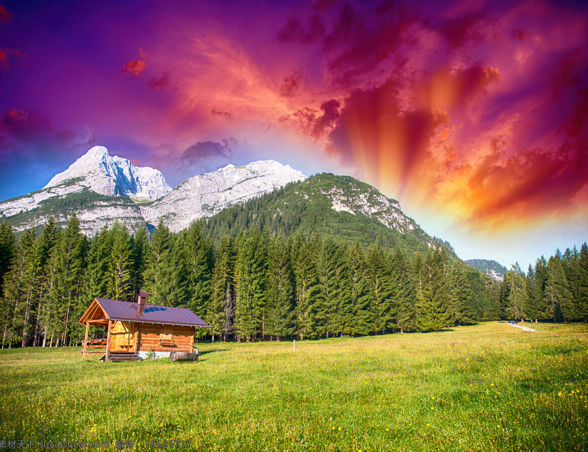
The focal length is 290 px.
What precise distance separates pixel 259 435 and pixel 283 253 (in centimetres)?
5018

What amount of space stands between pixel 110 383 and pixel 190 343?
20249mm

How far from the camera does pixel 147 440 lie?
6.95 metres

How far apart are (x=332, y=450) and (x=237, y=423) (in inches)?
118

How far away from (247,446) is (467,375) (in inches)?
380

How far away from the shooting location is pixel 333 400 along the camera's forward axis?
32.9 feet

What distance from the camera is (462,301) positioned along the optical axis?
79310mm

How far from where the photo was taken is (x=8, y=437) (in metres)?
7.01

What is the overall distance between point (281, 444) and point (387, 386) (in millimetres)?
6289

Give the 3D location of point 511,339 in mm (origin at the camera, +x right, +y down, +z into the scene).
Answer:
(18840, 9966, 24798)

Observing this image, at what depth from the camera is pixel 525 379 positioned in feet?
33.0

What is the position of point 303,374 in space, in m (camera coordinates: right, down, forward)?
(0.46, 7.78, 14.81)

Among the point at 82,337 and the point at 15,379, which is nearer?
the point at 15,379

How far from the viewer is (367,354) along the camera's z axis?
20946 millimetres

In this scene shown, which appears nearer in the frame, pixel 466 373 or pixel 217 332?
pixel 466 373

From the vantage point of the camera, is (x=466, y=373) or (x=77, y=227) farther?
(x=77, y=227)

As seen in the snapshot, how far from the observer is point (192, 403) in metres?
9.91

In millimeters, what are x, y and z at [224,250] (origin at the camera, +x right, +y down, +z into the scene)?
(-14542, 5377, 59484)

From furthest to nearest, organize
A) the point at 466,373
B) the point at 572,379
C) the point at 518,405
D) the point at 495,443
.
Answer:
1. the point at 466,373
2. the point at 572,379
3. the point at 518,405
4. the point at 495,443

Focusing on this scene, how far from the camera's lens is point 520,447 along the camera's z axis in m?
5.79

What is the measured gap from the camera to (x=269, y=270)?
56791 mm

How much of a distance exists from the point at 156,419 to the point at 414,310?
65336mm

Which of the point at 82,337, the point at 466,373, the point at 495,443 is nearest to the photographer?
the point at 495,443
